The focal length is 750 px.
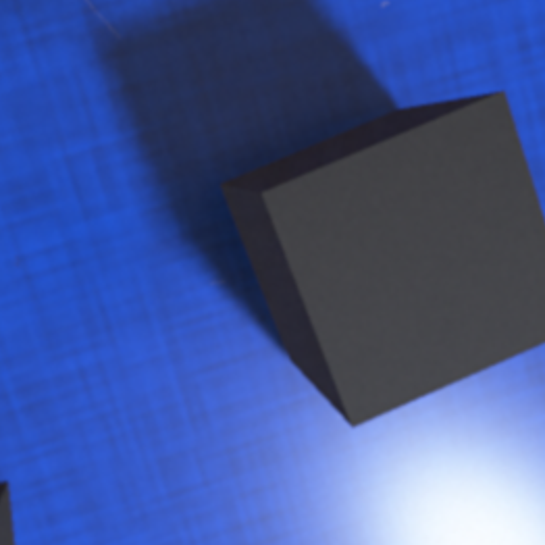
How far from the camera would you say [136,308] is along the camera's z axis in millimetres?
198

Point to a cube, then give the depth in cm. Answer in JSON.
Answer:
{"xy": [404, 254], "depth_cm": 15.6}

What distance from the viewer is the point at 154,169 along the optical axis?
19.4 centimetres

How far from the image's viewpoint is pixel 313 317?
0.503 ft

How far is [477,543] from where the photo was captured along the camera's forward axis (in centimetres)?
23.1

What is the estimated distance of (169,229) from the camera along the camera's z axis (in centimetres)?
19.7

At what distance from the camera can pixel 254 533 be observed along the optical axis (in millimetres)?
215
